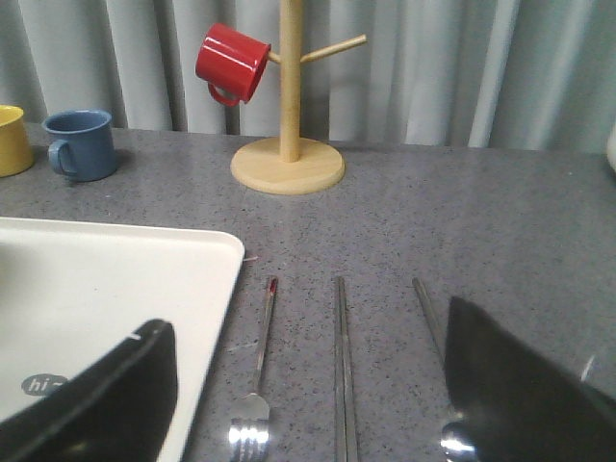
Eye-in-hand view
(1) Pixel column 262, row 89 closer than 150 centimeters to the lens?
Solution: yes
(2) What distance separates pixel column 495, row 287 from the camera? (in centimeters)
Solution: approximately 43 centimeters
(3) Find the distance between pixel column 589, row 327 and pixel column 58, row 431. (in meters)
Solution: approximately 0.43 meters
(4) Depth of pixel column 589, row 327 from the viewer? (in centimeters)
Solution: approximately 39 centimeters
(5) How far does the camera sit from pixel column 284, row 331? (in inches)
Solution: approximately 15 inches
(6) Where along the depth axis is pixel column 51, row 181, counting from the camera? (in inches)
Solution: approximately 23 inches
